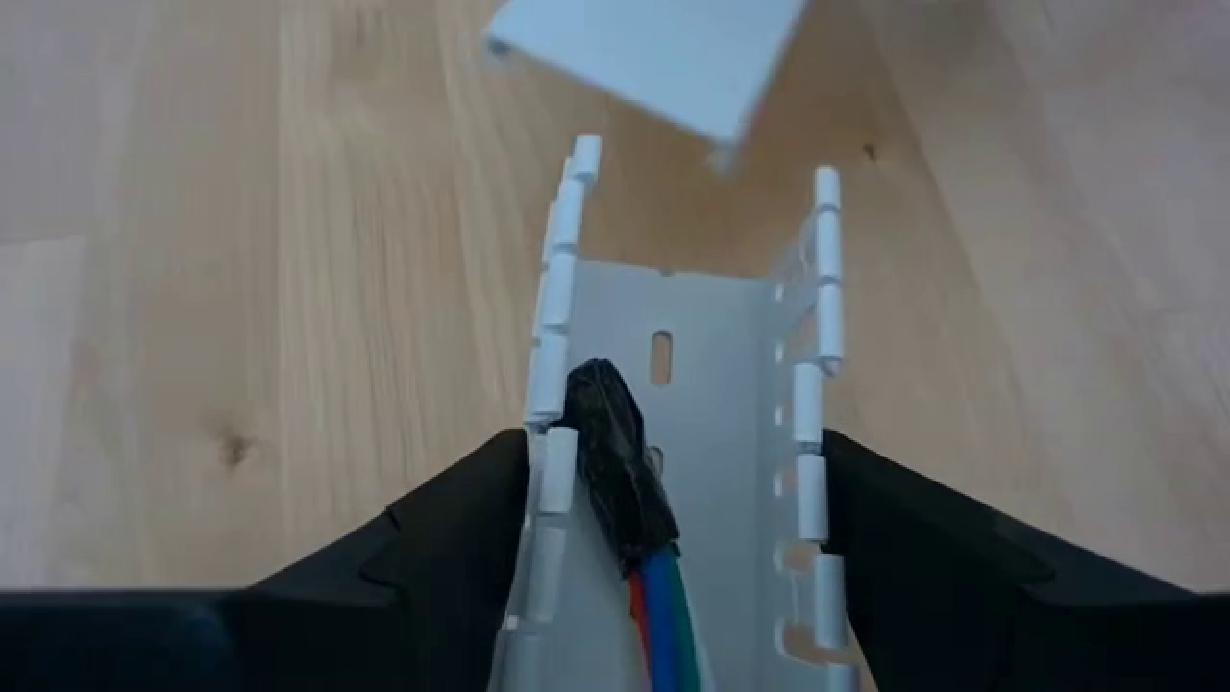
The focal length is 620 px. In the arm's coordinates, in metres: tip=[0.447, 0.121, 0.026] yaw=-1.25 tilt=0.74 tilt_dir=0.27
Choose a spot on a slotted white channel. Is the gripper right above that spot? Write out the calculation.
Slotted white channel: pixel (685, 393)
Where the gripper would land: (668, 476)
Gap right in the image ≈ 0.003 m
Gap up in the image ≈ 0.017 m
Image right, in the arm's axes = (cos(yaw), sin(yaw)) = (cos(-1.25), sin(-1.25)) = (0.315, -0.949)
Image up, in the arm's axes = (-sin(yaw), cos(yaw)) = (0.949, 0.315)
Move = gap right × image right + gap up × image up = 0.003 × (0.315, -0.949) + 0.017 × (0.949, 0.315) = (0.017, 0.003) m
New position = tip + move = (0.447, 0.121) + (0.017, 0.003) = (0.464, 0.124) m
Length of the move = √(0.017² + 0.003²) = 0.017 m
Lined up (within 0.02 m)? 0.017 < 0.02, so yes
